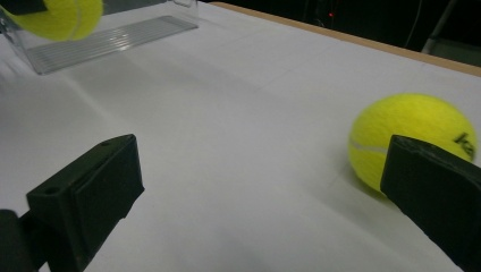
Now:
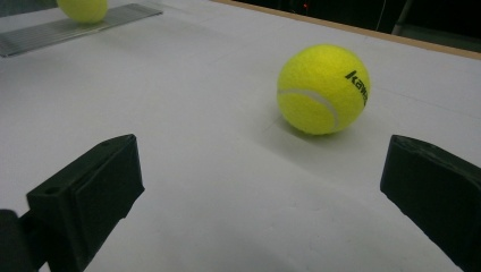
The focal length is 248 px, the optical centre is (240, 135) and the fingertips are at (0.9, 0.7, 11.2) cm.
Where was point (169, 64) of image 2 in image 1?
[210, 89]
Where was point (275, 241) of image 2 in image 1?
out of view
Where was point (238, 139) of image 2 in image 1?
[301, 196]
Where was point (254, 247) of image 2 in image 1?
out of view
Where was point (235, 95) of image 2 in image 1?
[289, 135]
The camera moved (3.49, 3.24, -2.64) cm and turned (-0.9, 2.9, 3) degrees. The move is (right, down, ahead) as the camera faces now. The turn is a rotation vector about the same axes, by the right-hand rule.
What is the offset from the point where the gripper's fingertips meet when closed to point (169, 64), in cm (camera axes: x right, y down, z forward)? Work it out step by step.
Match in image 1: (210, 89)
Lens distortion: small
With the camera's turn undone = (210, 89) rotated by (0.9, -2.9, -3) degrees = (195, 87)
Parallax in x = 195 - 169 = 26 px
Pixels from centre = 195 - 240 = -45 px
Depth = (focal length * move right - pixels from centre * move ahead) / parallax = (248 * 3.49 - (-45) * (-2.64)) / 26 = (865.52 - 118.8) / 26 = 746.72 / 26 = 28.7 cm
Right of the camera ≈ -8.2 cm
Down from the camera ≈ -8.4 cm
Offset = (right, down, depth) - fingertips = (-8.2, -8.4, 28.7) - (0.9, 0.7, 11.2) = (-9.1, -9.1, 17.5) cm
Between the fingers? no
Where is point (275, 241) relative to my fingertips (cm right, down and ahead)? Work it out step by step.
Match in image 1: out of view, so can't triangulate
Estimated depth ≈ 13.3 cm
Right of the camera = (x - centre x) * depth / focal length = (275 - 240) * 13.3 / 248 = 1.9 cm
Down from the camera = (y - centre y) * depth / focal length = (241 - 135) * 13.3 / 248 = 5.7 cm
Offset = (right, down, depth) - fingertips = (1.9, 5.7, 13.3) - (0.9, 0.7, 11.2) = (1.0, 5.0, 2.1) cm
Between the fingers? no
